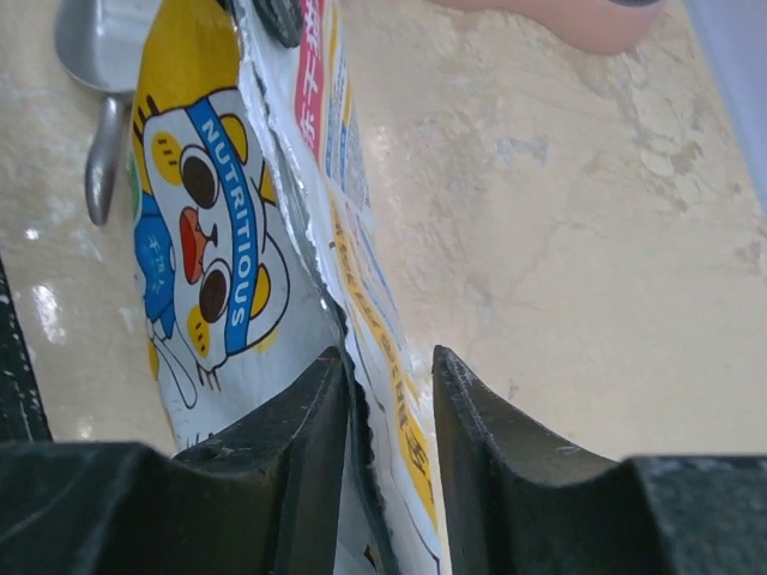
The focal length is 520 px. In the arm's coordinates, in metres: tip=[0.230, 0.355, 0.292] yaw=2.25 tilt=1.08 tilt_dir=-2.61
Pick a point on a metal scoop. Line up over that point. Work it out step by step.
Metal scoop: pixel (101, 26)
Where the gripper would land: (388, 386)
Error right in the picture: about -0.168 m
Error up in the picture: about 0.292 m
Picture right, in the arm's axes = (cos(yaw), sin(yaw)) = (cos(2.25), sin(2.25)) = (-0.628, 0.778)
Picture up, in the arm's axes = (-sin(yaw), cos(yaw)) = (-0.778, -0.628)
Move = error right * picture right + error up * picture up = -0.168 * (-0.628, 0.778) + 0.292 * (-0.778, -0.628) = (-0.122, -0.314) m
Target = tip + move = (0.230, 0.355) + (-0.122, -0.314) = (0.108, 0.041) m
Distance to move = sqrt((-0.122)^2 + (-0.314)^2) = 0.337 m
Lined up before moving (within 0.02 m)? 0.337 >= 0.02, so no
